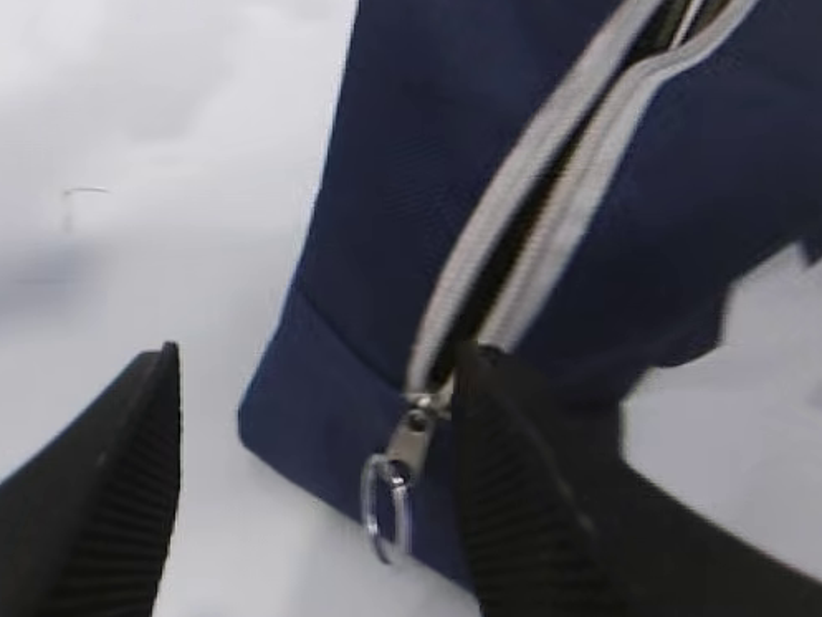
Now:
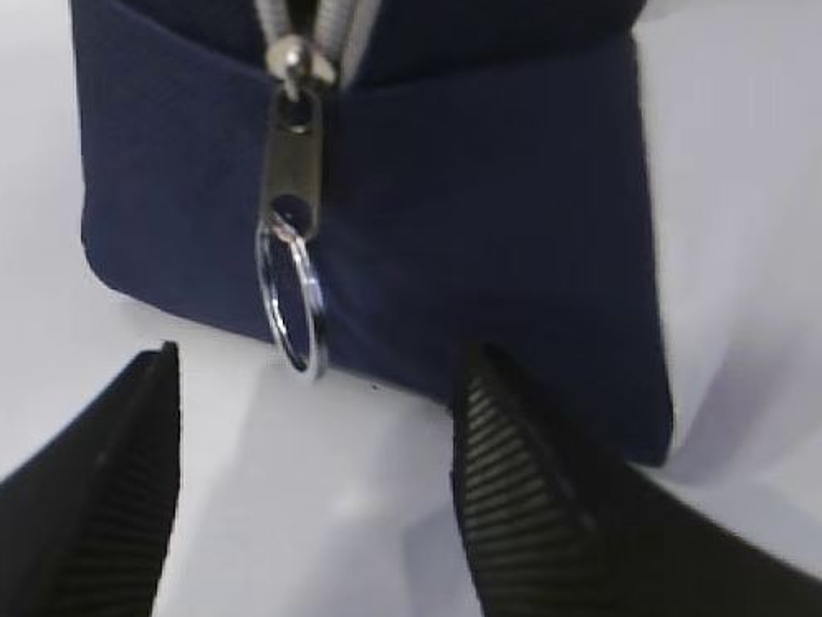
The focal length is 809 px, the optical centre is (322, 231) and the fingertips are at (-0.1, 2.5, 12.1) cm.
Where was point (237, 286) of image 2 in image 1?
[342, 483]
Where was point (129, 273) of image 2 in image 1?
[266, 447]
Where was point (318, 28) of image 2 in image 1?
[440, 392]
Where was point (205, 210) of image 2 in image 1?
[336, 435]
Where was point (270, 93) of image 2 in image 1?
[404, 410]
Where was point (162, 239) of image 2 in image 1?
[299, 435]
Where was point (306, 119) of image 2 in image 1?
[423, 429]
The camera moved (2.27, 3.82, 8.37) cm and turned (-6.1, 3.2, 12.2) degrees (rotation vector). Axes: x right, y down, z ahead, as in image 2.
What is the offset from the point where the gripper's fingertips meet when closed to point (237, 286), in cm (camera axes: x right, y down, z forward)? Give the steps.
Match in image 1: (342, 483)
Lens distortion: small
Corrected for the turn = (342, 483) rotated by (6.1, -3.2, -12.2) degrees = (340, 387)
Shift in x = 340 - 237 = 103 px
Pixels from centre = 340 - 322 = 18 px
Depth = (focal length * move right - pixels from centre * move ahead) / shift = (809 * 2.27 - 18 * 8.37) / 103 = (1836.43 - 150.66) / 103 = 1685.77 / 103 = 16.4 cm
Right of the camera = (x - centre x) * depth / focal length = (237 - 322) * 16.4 / 809 = -1.7 cm
Down from the camera = (y - centre y) * depth / focal length = (286 - 231) * 16.4 / 809 = 1.1 cm
From the fingertips = (right, down, depth) - fingertips = (-1.7, 1.1, 16.4) - (-0.1, 2.5, 12.1) = (-1.6, -1.4, 4.3) cm
Would the fingertips close on that exact spot? no
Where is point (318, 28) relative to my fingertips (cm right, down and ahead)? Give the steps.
Match in image 1: (440, 392)
Lens distortion: small
Corrected for the turn = (440, 392) rotated by (6.1, -3.2, -12.2) degrees = (415, 281)
Shift in y = 281 - 28 = 253 px
Pixels from centre = 281 - 231 = 50 px
Depth = (focal length * move down - pixels from centre * move ahead) / shift = (809 * 3.82 - 50 * 8.37) / 253 = (3090.38 - 418.5) / 253 = 2671.88 / 253 = 10.6 cm
Right of the camera = (x - centre x) * depth / focal length = (318 - 322) * 10.6 / 809 = -0.1 cm
Down from the camera = (y - centre y) * depth / focal length = (28 - 231) * 10.6 / 809 = -2.7 cm
From the fingertips = (right, down, depth) - fingertips = (-0.1, -2.7, 10.6) - (-0.1, 2.5, 12.1) = (0.0, -5.2, -1.5) cm
Would the fingertips close on that exact spot? no
